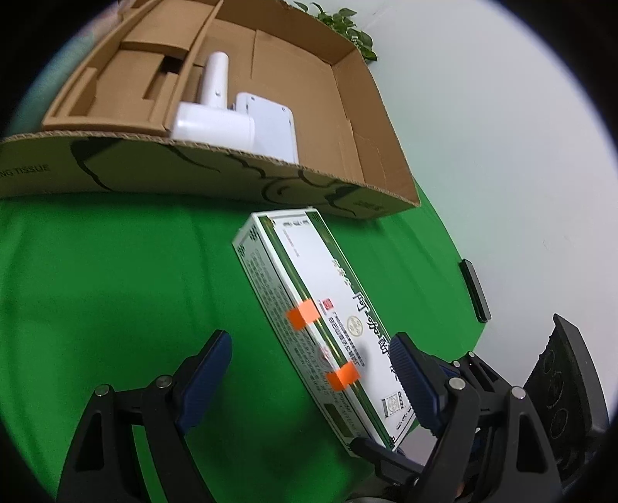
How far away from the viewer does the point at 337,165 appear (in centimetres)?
26.0

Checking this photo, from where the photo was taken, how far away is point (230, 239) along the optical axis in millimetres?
158

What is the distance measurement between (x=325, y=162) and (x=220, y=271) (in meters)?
0.172

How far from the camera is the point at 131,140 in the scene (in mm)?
74

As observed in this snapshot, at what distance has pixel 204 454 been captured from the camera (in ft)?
0.286

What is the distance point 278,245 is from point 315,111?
22.6 cm

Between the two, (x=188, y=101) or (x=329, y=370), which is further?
(x=188, y=101)

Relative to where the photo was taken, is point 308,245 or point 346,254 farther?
point 346,254

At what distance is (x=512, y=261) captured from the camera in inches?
17.33

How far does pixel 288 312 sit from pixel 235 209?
0.293 feet

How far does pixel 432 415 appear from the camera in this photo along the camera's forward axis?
6.2cm

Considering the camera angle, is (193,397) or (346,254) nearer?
(193,397)

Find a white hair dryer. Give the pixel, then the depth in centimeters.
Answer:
(214, 115), 11.3 centimeters

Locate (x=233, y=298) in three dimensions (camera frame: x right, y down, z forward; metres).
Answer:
(-0.049, 0.020, 0.142)

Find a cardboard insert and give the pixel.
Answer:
(128, 77)

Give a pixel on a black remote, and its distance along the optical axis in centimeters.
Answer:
(475,290), 44.6 centimeters

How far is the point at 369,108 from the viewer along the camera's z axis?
0.275m

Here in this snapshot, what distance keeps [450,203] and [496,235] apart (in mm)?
161

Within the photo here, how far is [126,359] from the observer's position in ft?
0.286

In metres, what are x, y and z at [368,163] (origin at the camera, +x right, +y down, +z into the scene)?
(0.073, -0.133, 0.282)
